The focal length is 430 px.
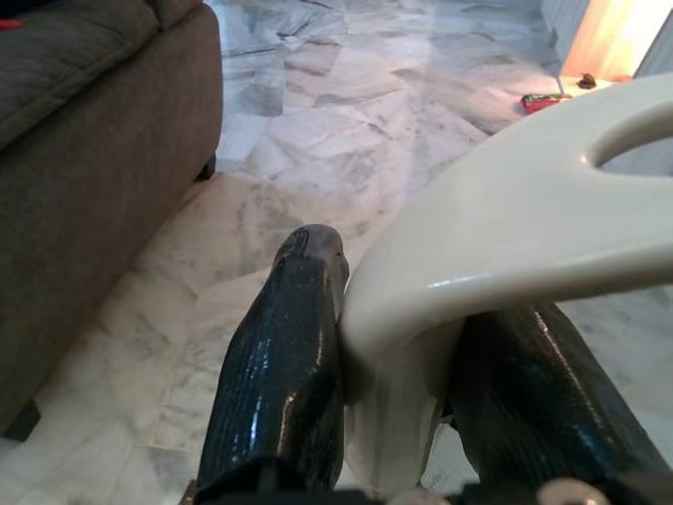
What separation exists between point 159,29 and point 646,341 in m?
1.16

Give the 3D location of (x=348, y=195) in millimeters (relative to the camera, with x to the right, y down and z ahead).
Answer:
(37, -152, 1196)

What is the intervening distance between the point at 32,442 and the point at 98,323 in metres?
0.23

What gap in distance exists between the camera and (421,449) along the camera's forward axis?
0.09 m

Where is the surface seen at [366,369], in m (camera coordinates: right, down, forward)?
(0.005, 0.018, 0.065)

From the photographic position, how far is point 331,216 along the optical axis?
113.5 cm

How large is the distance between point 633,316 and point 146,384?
3.369ft

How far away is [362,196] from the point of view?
3.922 feet

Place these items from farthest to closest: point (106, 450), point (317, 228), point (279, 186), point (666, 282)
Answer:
point (279, 186)
point (106, 450)
point (317, 228)
point (666, 282)

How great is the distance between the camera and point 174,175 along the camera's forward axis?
926 millimetres

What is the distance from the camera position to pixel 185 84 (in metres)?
0.88

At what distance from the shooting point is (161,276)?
3.170ft

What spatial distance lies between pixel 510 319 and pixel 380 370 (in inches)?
0.84

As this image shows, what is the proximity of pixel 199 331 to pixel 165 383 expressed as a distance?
11.6cm

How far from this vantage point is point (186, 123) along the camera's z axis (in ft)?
3.01

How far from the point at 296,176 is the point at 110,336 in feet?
2.11

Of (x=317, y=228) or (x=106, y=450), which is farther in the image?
(x=106, y=450)

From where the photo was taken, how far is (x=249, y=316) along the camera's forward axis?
0.223 ft

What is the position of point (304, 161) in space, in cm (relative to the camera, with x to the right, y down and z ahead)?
(-9.4, -26.7, 129.9)

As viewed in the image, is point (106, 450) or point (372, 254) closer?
point (372, 254)

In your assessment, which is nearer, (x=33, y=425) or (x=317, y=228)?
(x=317, y=228)

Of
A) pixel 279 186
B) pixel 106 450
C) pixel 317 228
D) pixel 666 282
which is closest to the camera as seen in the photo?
pixel 666 282

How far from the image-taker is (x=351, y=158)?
4.338 ft
